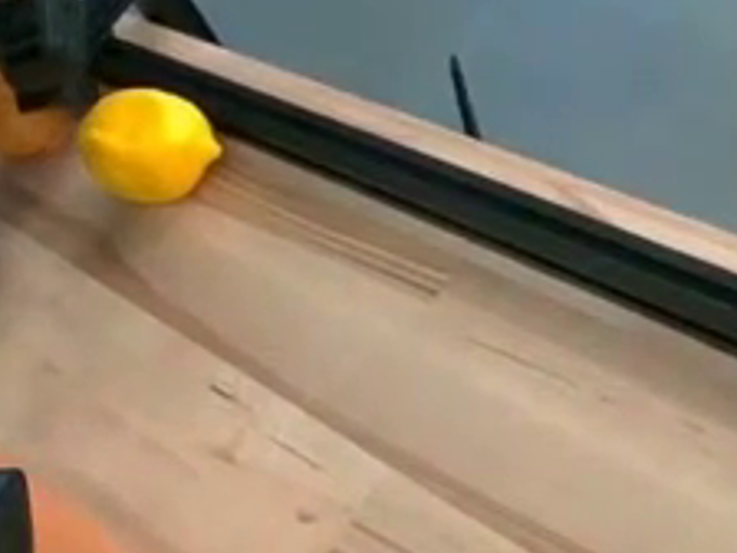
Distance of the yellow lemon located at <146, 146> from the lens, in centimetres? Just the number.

49.4

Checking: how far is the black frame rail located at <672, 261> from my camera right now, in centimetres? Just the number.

39.1

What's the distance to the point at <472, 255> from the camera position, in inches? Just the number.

17.2

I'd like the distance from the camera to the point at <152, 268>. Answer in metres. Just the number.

0.500

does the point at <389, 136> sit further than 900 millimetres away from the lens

no

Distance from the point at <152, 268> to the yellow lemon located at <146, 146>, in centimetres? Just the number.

5.6

